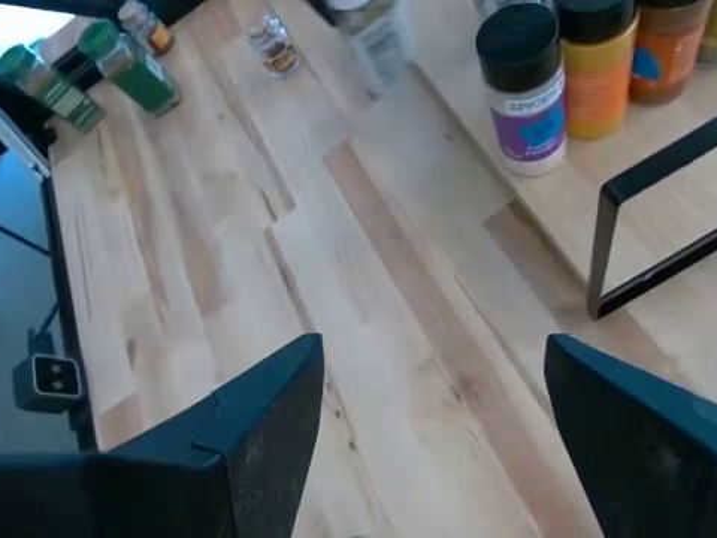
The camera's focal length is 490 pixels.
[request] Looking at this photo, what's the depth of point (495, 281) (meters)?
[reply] It's about 0.370 m away.
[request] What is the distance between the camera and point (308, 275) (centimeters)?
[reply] Somewhere near 44.1 cm.
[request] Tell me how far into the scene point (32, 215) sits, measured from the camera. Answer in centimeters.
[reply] Approximately 64.7 cm.
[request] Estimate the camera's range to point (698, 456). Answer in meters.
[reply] About 0.057 m.
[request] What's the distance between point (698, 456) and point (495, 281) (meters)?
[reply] Somewhere around 0.319 m.
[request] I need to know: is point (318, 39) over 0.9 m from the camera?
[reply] Nope
